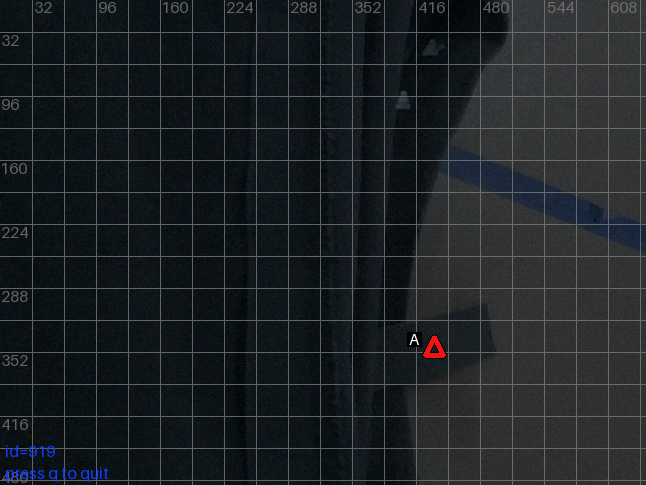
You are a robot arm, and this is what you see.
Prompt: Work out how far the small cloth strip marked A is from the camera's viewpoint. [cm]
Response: 19.4

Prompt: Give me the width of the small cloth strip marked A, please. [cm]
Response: 1.7

